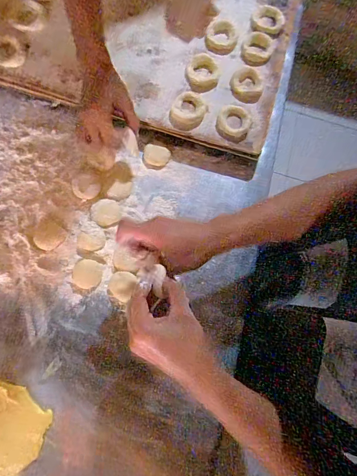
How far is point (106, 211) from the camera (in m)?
0.534
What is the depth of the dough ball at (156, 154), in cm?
57.9
